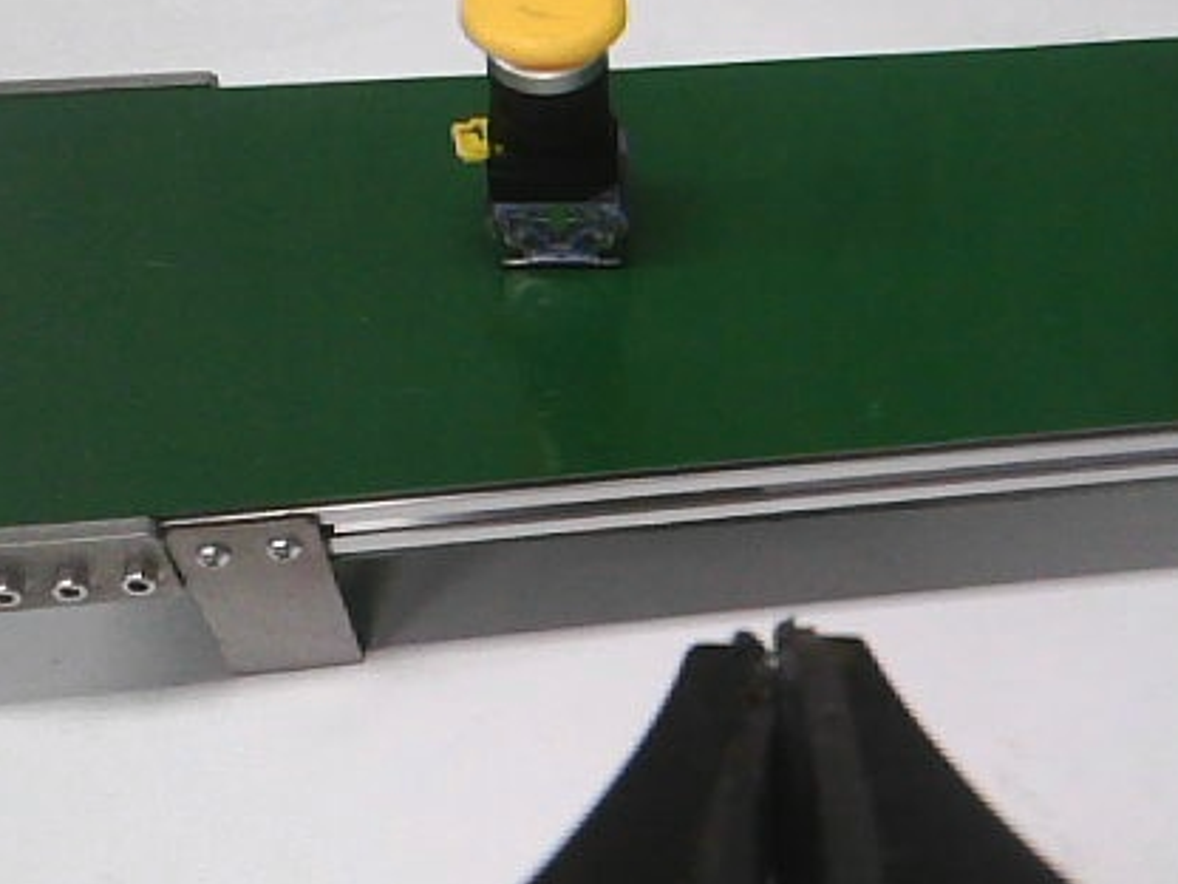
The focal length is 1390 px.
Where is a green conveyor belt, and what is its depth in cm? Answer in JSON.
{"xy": [171, 304], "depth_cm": 35.5}
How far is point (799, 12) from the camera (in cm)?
55.8
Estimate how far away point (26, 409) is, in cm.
33.2
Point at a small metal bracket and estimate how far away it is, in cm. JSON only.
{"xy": [259, 576], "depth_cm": 33.2}
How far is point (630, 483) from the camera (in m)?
0.33
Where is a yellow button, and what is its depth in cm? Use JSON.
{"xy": [542, 9], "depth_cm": 32.1}
